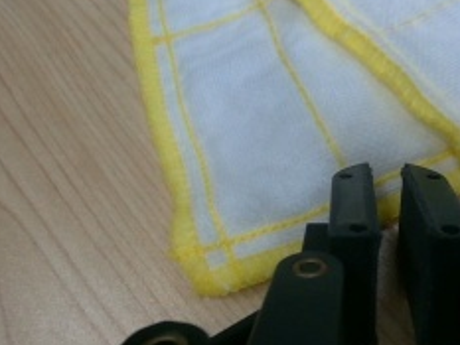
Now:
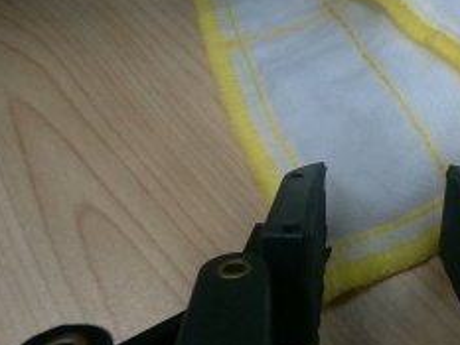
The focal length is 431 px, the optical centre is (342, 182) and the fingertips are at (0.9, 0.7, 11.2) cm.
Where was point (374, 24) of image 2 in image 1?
[292, 19]
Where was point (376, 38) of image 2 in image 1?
[291, 34]
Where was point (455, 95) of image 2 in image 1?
[360, 92]
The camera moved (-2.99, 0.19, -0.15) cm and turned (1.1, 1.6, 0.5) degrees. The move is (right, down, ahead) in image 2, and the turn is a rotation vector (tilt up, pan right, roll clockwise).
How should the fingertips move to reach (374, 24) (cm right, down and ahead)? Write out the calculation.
In image 1: (292, 19)
Lens distortion: small
Corrected for the turn = (292, 19) rotated by (-1.1, -1.6, -0.5) degrees = (279, 28)
Parallax in x = 279 - 374 = -95 px
Pixels from centre = 279 - 342 = -63 px
Depth = (focal length · move right - pixels from centre · move ahead) / parallax = (431 · (-2.99) - (-63) · (-0.15)) / (-95) = (-1288.69 - 9.45) / (-95) = -1298.14 / (-95) = 13.7 cm
Right of the camera = (x - centre x) · depth / focal length = (374 - 342) · 13.7 / 431 = 1.0 cm
Down from the camera = (y - centre y) · depth / focal length = (24 - 182) · 13.7 / 431 = -5.0 cm
Offset = (right, down, depth) - fingertips = (1.0, -5.0, 13.7) - (0.9, 0.7, 11.2) = (0.1, -5.7, 2.5) cm
Between the fingers? no
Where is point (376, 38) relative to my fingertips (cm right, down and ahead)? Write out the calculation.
In image 1: (291, 34)
Lens distortion: small
Corrected for the turn = (291, 34) rotated by (-1.1, -1.6, -0.5) degrees = (278, 43)
Parallax in x = 278 - 376 = -98 px
Pixels from centre = 278 - 342 = -64 px
Depth = (focal length · move right - pixels from centre · move ahead) / parallax = (431 · (-2.99) - (-64) · (-0.15)) / (-98) = (-1288.69 - 9.6) / (-98) = -1298.29 / (-98) = 13.2 cm
Right of the camera = (x - centre x) · depth / focal length = (376 - 342) · 13.2 / 431 = 1.0 cm
Down from the camera = (y - centre y) · depth / focal length = (38 - 182) · 13.2 / 431 = -4.4 cm
Offset = (right, down, depth) - fingertips = (1.0, -4.4, 13.2) - (0.9, 0.7, 11.2) = (0.1, -5.1, 2.0) cm
Between the fingers? no
